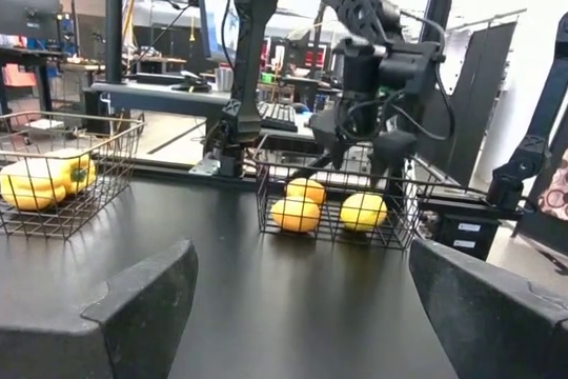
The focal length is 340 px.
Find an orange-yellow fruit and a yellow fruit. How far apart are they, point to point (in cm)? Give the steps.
Orange-yellow fruit: at (306, 188), depth ≈ 59.7 cm
Yellow fruit: at (295, 211), depth ≈ 54.4 cm
Gap across the image ≈ 4.3 cm
Depth gap = 59.7 - 54.4 = 5.3 cm
Distance = √(gap across the image² + depth gap²) = √(4.3² + 5.3²) = 6.8 cm
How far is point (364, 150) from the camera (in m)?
0.74
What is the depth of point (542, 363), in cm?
6.0
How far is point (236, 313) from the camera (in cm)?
36.9
